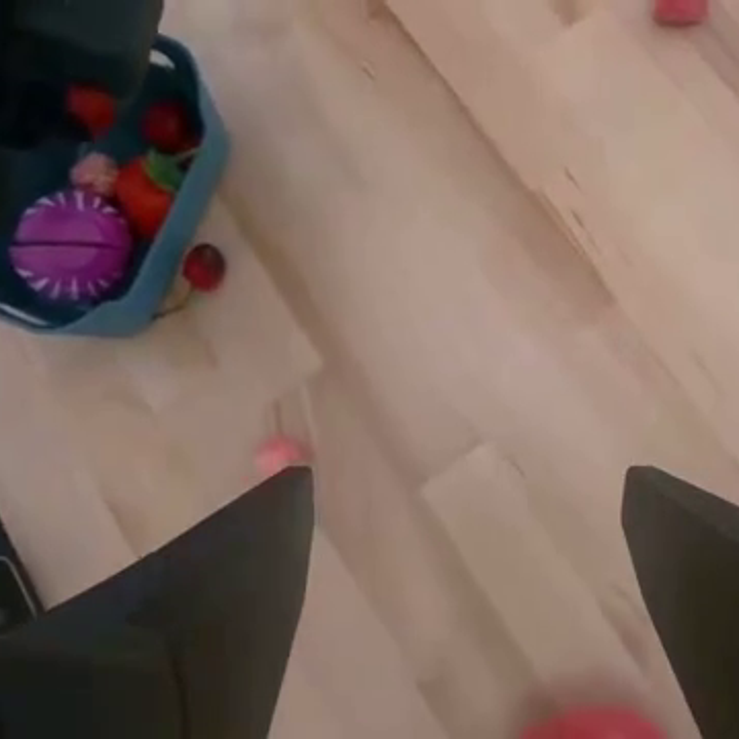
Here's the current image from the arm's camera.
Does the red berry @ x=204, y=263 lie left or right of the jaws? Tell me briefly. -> Left!
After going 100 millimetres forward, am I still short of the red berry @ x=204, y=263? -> Yep
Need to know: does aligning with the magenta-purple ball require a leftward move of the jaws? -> Yep
